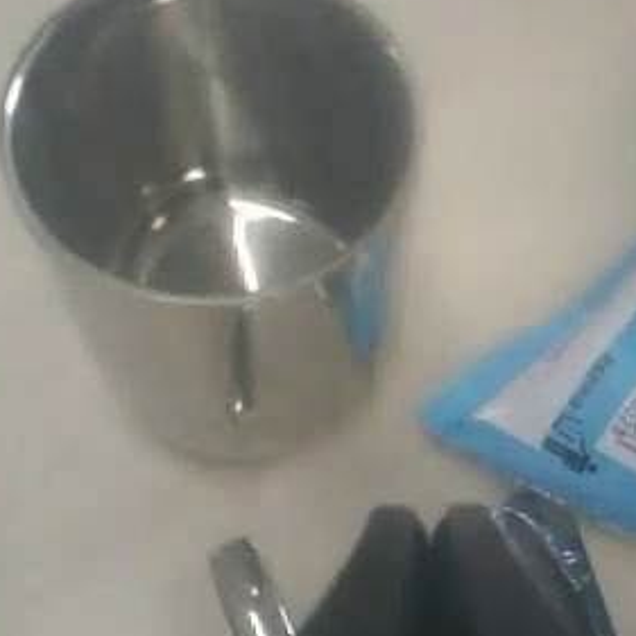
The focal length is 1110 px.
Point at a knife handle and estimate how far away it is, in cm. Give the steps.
Pixel: (243, 600)
Edges: (225, 615), (280, 593)
Size in the image = sqrt((280 - 225)^2 + (615 - 593)^2) = 59 px
True size ≈ 1.1 cm
Depth = focal length * true size / size in the image = 1110 * 1.1 / 59 = 20.7 cm
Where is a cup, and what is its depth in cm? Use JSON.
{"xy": [216, 204], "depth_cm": 23.7}
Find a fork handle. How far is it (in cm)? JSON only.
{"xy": [542, 533], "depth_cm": 22.8}
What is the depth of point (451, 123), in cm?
28.1
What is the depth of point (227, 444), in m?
0.22
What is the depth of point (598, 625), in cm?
21.9
